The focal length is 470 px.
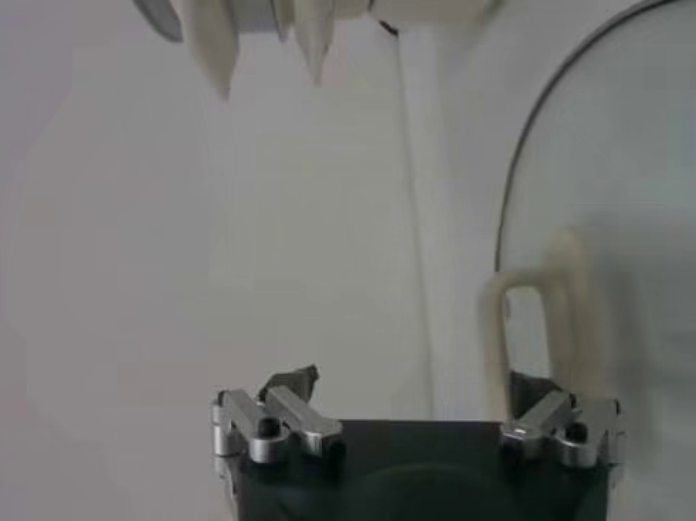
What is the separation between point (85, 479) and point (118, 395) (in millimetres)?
107

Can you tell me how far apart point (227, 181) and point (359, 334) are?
0.251 m

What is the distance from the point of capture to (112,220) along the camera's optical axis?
1.928ft

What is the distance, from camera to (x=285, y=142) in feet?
1.943

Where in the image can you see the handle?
[560, 319]

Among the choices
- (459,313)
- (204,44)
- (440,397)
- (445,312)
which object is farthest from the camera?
(440,397)

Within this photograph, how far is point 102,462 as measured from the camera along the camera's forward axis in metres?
0.589

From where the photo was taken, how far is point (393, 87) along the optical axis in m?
0.593

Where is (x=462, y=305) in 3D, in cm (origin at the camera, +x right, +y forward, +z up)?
(11.2, 44.5, -4.3)

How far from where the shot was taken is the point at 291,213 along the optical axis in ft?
1.945

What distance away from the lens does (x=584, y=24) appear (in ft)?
0.720

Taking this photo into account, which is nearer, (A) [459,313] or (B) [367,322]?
(A) [459,313]

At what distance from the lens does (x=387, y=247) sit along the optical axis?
0.596m

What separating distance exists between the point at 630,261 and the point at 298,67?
49.4 cm

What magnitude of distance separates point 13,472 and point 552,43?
715 millimetres

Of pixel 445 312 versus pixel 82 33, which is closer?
pixel 445 312

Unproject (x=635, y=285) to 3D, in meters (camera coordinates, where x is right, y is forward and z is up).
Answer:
(0.133, 0.203, -0.011)

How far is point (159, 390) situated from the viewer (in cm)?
59.1
